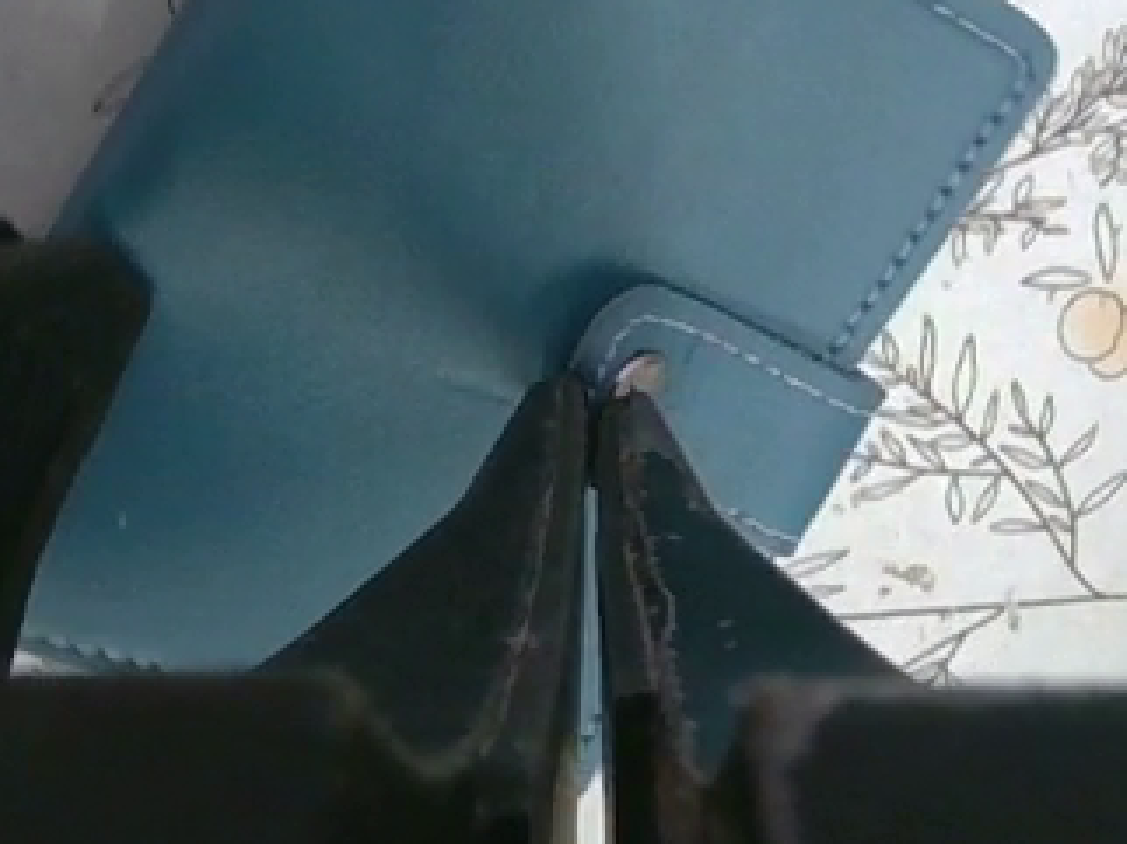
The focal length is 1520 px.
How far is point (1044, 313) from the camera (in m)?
0.183
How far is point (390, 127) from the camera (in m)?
0.142
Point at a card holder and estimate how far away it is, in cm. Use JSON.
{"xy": [561, 75], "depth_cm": 14.4}
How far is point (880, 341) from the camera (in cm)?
17.9
